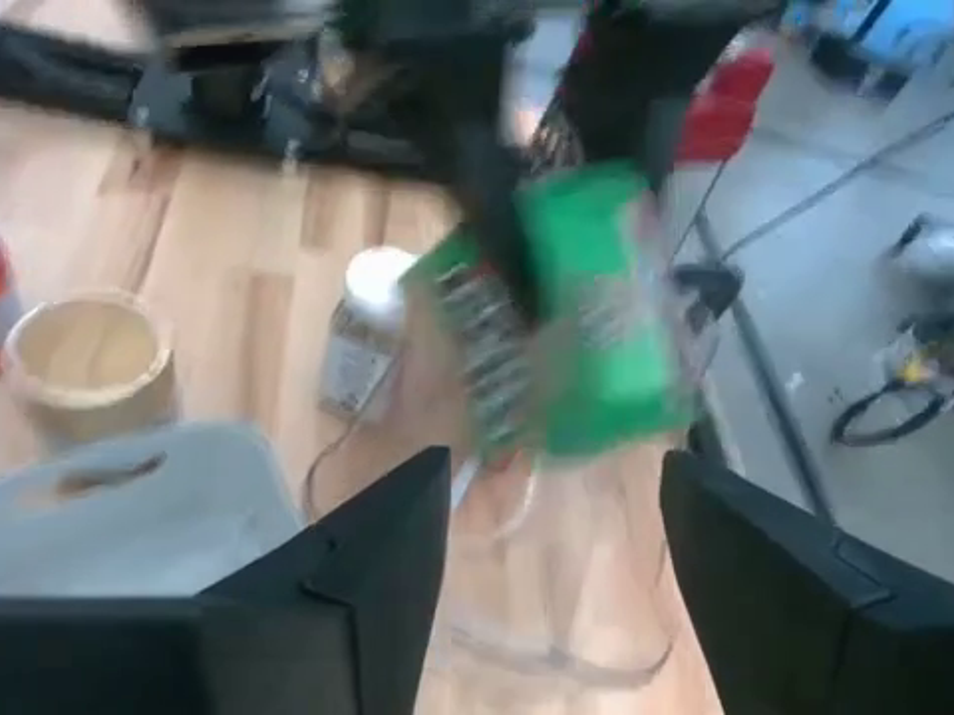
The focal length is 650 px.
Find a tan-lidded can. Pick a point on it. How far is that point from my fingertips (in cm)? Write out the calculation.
Where the fingertips would meet: at (573, 472), depth: about 10.9 cm
Tan-lidded can: at (88, 348), depth: about 26.3 cm
Forward = object depth - fingertip depth = 26.3 - 10.9 = 15.4 cm
Right of the fingertips: about -18.4 cm
Down from the fingertips: about -2.4 cm
Straight-line distance = sqrt(forward^2 + right^2 + down^2) = sqrt(15.4^2 + (-18.4)^2 + (-2.4)^2) = 24.1 cm
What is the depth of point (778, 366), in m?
1.958
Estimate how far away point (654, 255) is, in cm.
16.8
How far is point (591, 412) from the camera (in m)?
0.160
